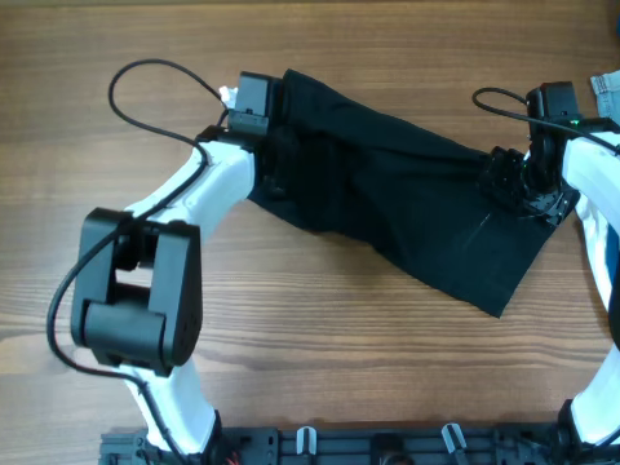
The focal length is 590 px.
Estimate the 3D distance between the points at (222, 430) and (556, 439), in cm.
40.9
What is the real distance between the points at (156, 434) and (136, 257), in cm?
23.5
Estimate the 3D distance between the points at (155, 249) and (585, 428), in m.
0.500
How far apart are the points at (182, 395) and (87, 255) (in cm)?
18.8
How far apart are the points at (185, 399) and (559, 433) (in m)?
0.434
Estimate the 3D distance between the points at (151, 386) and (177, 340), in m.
0.092
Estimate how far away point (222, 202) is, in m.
0.599
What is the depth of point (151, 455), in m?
0.679
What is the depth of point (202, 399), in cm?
65.7
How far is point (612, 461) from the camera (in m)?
0.737
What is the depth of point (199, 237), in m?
0.492
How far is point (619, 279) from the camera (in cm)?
51.7
